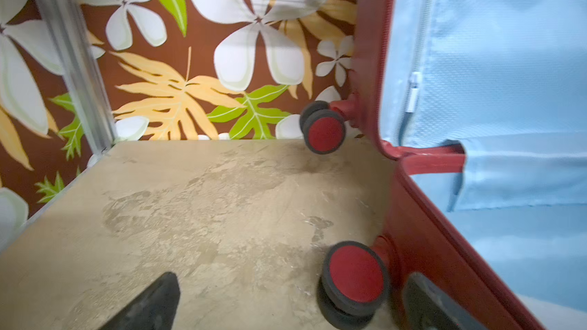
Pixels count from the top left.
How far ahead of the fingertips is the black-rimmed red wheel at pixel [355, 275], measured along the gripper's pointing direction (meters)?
about 0.069 m
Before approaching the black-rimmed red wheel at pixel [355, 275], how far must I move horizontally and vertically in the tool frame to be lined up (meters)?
0.054 m right / 0.084 m down
